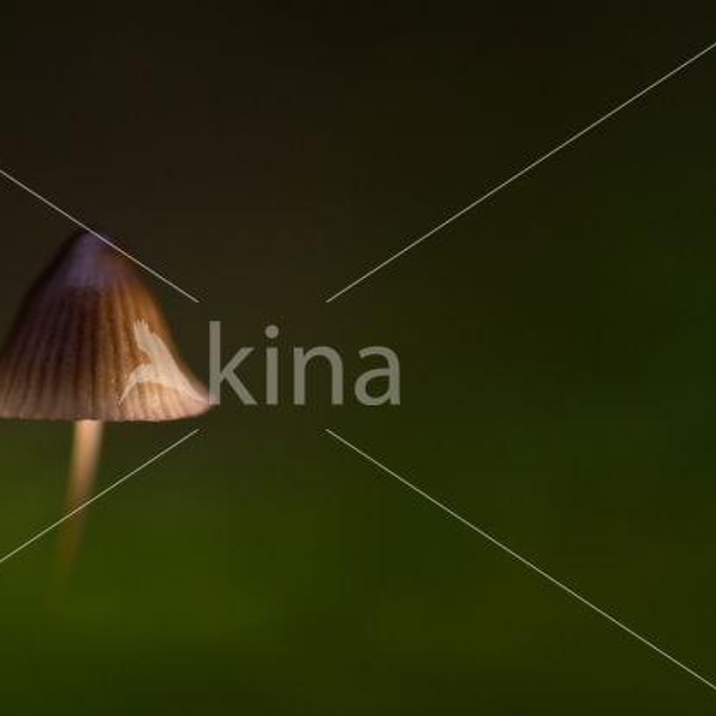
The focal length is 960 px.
How much distance separates the camera from the mushroom at (90, 361) in meters? A rough figure will do. Answer: 0.06 metres
width check, the mushroom at (90, 361) vs 0.03 metres: is it wider
Write 1 for yes and 0 for no. Answer: 0
